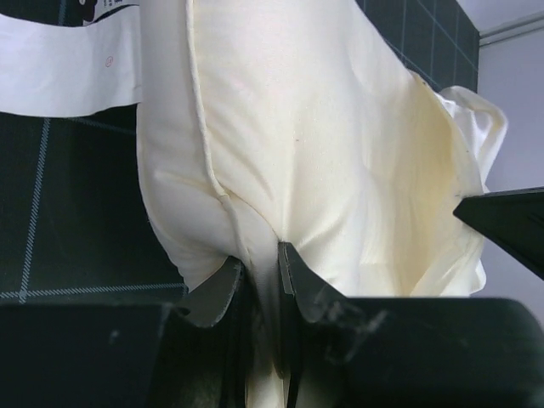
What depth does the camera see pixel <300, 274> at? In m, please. Its depth is about 0.099 m.
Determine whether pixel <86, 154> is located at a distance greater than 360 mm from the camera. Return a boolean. false
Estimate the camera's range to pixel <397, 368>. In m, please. 0.030 m or so.
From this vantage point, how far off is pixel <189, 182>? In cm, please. I'd estimate 12.5 cm.
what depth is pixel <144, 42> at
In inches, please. Somewhere near 5.5 in.
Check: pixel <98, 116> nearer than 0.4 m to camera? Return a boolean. true
